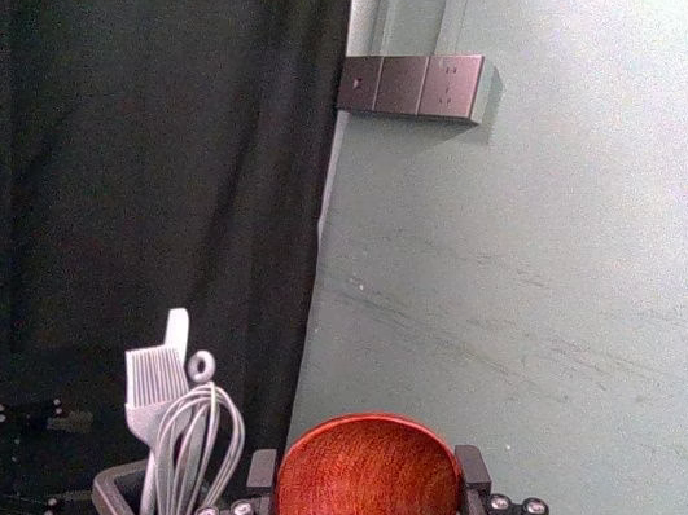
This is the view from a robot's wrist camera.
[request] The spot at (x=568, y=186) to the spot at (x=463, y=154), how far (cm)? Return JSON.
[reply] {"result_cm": 16.1}
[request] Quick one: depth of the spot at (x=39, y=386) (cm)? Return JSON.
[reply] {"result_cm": 68.8}
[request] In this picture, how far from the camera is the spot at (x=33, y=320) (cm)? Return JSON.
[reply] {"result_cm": 75.9}
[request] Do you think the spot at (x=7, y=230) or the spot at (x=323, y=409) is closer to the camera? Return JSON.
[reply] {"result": "spot at (x=7, y=230)"}
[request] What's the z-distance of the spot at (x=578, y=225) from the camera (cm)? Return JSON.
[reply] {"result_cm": 65.7}
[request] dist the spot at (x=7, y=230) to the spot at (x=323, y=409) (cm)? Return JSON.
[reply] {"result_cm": 60.9}
